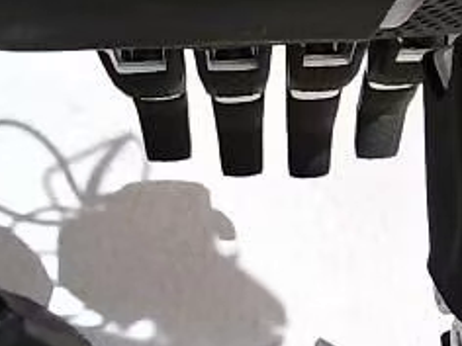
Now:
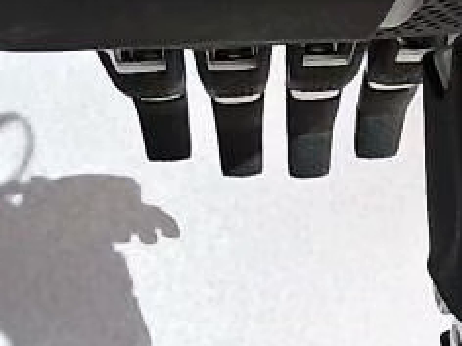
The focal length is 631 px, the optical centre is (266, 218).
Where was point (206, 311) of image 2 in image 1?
[322, 285]
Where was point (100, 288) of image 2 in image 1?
[219, 274]
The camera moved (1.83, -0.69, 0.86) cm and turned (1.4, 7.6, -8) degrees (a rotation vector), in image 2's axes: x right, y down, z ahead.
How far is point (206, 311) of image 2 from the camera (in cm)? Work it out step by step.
Same point in image 1: (322, 285)
Lens distortion: small
With the camera's turn undone = (322, 285) rotated by (-1.4, -7.6, 8) degrees = (227, 302)
Shift in x = 227 - 206 = 21 px
Pixels from centre = 227 - 266 = -39 px
Depth = (focal length * move right - pixels from centre * move ahead) / shift = (631 * 1.83 - (-39) * 0.86) / 21 = (1154.73 - (-33.54)) / 21 = 1188.27 / 21 = 56.6 cm
